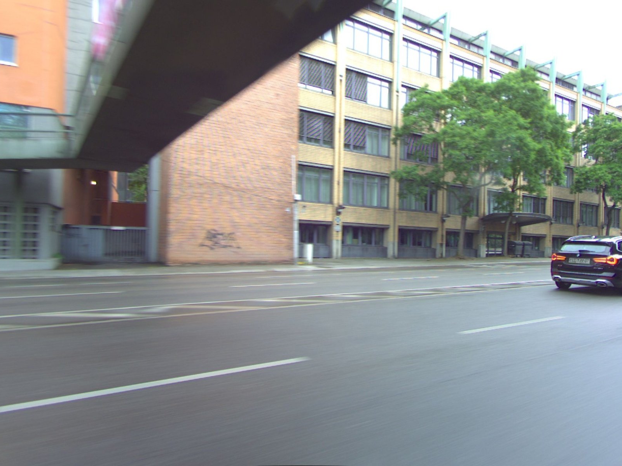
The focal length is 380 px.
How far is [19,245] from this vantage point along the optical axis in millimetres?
16866

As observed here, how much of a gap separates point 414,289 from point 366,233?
2277cm

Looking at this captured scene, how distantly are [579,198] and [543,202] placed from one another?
7.80 metres

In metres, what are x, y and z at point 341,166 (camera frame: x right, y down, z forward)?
(2.39, -5.10, 30.68)

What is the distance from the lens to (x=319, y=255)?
2926cm

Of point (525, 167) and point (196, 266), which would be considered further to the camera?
point (525, 167)

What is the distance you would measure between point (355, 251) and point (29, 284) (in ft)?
78.1

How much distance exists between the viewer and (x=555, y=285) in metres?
11.4

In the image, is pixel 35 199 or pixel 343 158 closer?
pixel 35 199

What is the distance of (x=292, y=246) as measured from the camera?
76.0 feet

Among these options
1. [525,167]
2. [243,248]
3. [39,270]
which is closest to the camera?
[39,270]

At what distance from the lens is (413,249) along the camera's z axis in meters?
35.1

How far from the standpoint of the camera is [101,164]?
1720cm

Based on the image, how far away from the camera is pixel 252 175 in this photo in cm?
2196

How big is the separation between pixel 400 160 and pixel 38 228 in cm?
2689

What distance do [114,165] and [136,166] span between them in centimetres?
110

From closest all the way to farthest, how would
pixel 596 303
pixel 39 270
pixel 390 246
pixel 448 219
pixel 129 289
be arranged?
pixel 596 303 < pixel 129 289 < pixel 39 270 < pixel 390 246 < pixel 448 219

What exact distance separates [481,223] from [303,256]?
23615mm

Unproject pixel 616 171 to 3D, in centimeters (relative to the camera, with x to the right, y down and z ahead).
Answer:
(3066, -590, 3898)

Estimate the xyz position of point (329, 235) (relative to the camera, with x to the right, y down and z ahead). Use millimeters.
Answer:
(1458, 170, 30473)

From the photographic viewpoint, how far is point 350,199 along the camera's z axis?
1246 inches

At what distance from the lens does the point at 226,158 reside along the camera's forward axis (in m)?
21.1

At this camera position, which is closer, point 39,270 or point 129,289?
point 129,289
